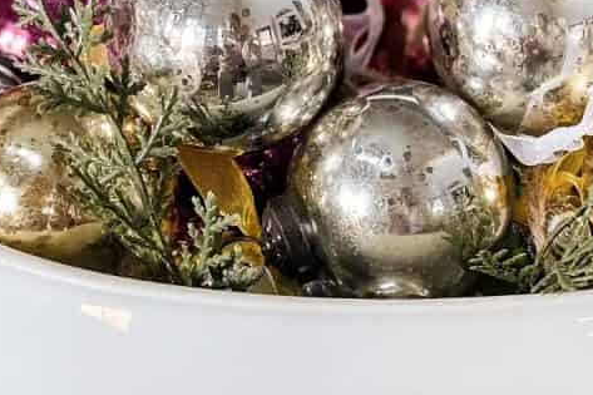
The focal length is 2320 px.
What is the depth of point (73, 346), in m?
0.603
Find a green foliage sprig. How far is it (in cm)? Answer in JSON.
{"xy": [123, 139], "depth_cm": 61.6}
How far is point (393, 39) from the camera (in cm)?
71.9
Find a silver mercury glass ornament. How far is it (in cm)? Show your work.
Position in the image: (391, 194)
Endpoints: (268, 253), (497, 146)
Apparent size = √((497 − 268)² + (253 − 146)²) = 253 px
Real size ≈ 6.6 cm
Depth = focal length × real size / apparent size = 2320 × 6.6 / 253 = 60.5 cm
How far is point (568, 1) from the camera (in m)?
0.624
